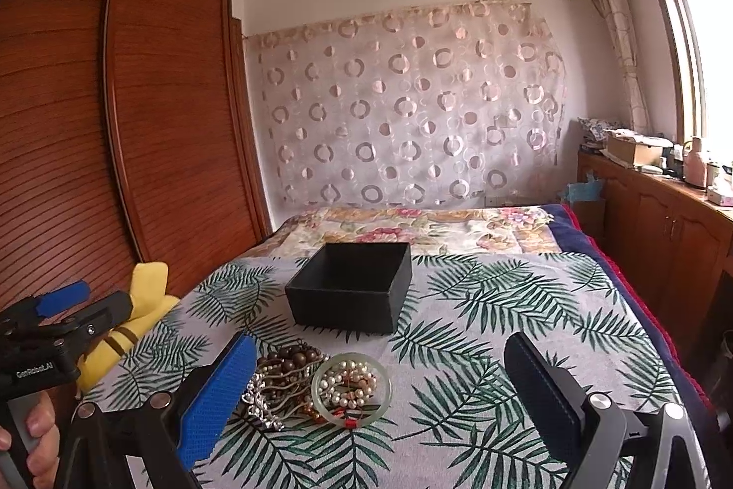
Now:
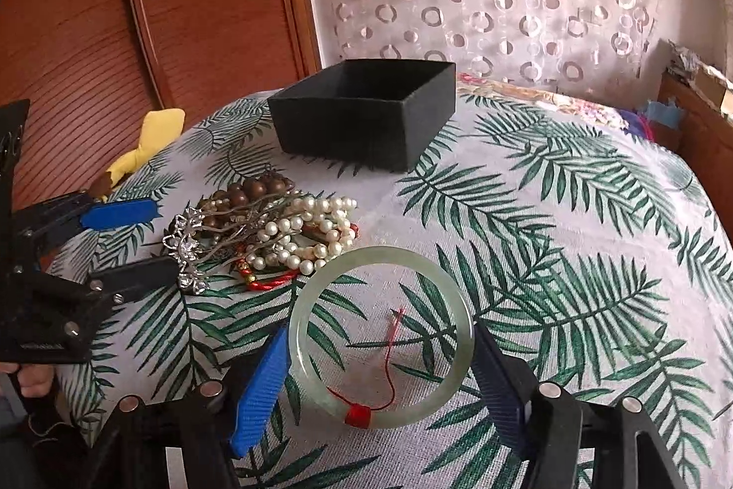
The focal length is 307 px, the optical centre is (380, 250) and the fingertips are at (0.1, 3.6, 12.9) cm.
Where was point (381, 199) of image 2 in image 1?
[382, 354]
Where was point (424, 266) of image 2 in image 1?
[420, 390]
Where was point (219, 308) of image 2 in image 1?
[298, 437]
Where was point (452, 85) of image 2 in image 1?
[409, 260]
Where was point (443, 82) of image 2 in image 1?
[405, 263]
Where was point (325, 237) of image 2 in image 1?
[358, 385]
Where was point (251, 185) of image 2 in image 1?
[296, 357]
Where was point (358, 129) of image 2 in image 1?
[358, 311]
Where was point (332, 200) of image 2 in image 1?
[356, 363]
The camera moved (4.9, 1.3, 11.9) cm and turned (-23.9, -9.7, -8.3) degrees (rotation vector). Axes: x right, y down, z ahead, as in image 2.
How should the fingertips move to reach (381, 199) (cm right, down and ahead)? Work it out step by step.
Same point in image 1: (382, 354)
Lens distortion: small
With the camera's turn undone = (382, 354) rotated by (23.9, 9.7, 8.3) degrees = (428, 226)
Disparity in x = 428 − 381 = 47 px
Pixels from centre = 428 − 380 = 48 px
Depth = (focal length × move right − pixels from centre × move ahead) ÷ disparity = (307 × 4.9 − 48 × 11.9) ÷ 47 = (1504.3 − 571.2) ÷ 47 = 933.1 ÷ 47 = 19.9 cm
Right of the camera = (x − centre x) × depth ÷ focal length = (381 − 380) × 19.9 ÷ 307 = 0.1 cm
Down from the camera = (y − centre y) × depth ÷ focal length = (199 − 250) × 19.9 ÷ 307 = -3.3 cm
From the fingertips = (right, down, depth) − fingertips = (0.1, -3.3, 19.9) − (0.1, 3.6, 12.9) = (0.0, -6.9, 7.0) cm
Between the fingers? no
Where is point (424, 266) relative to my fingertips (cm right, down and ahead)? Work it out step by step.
Same point in image 1: (420, 390)
Lens distortion: too large to triangulate
Depth ≈ 11.5 cm
Right of the camera = (x − centre x) × depth ÷ focal length = (424 − 380) × 11.5 ÷ 307 = 1.6 cm
Down from the camera = (y − centre y) × depth ÷ focal length = (266 − 250) × 11.5 ÷ 307 = 0.6 cm
From the fingertips = (right, down, depth) − fingertips = (1.6, 0.6, 11.5) − (0.1, 3.6, 12.9) = (1.5, -3.0, -1.4) cm
Between the fingers? no
